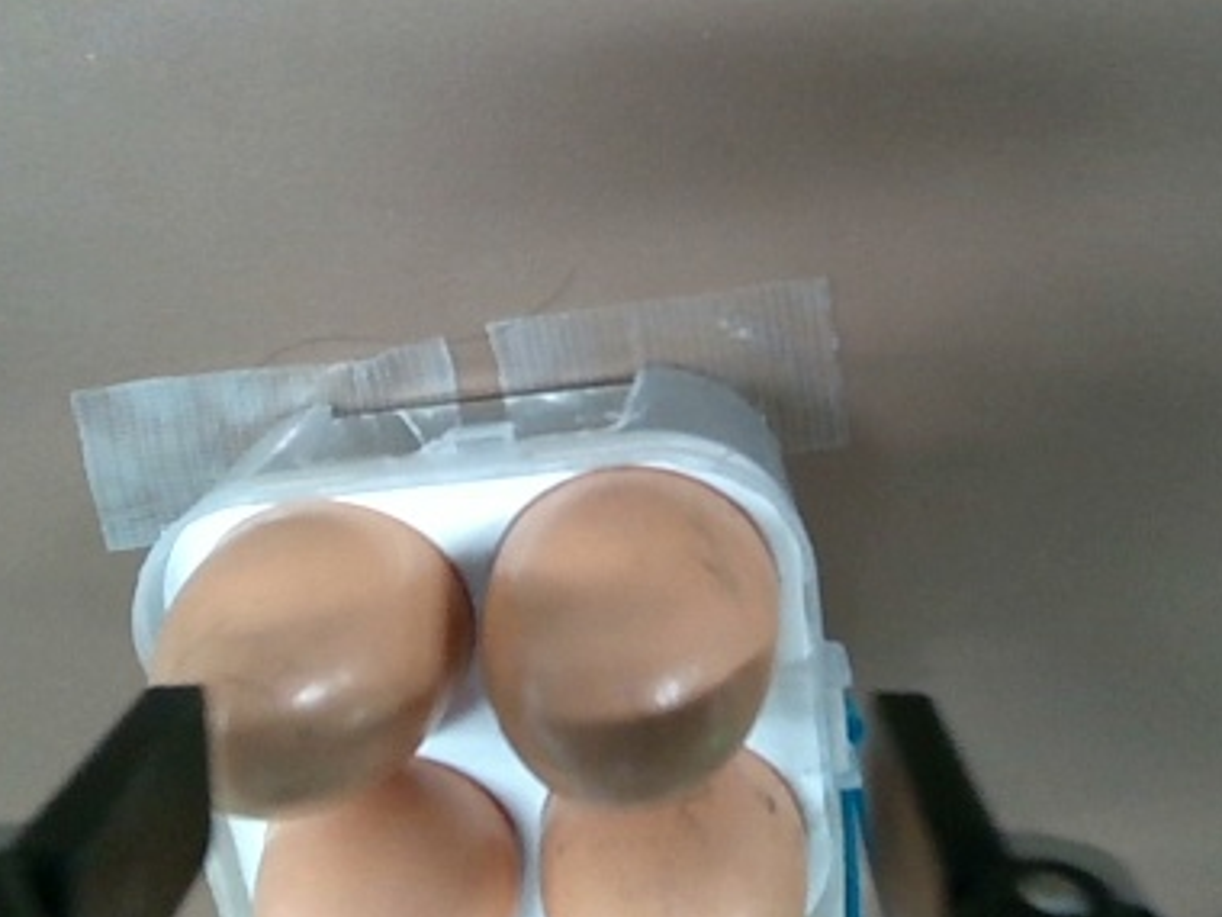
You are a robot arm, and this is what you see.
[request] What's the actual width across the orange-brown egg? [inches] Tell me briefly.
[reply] My estimate is 1.5 inches.
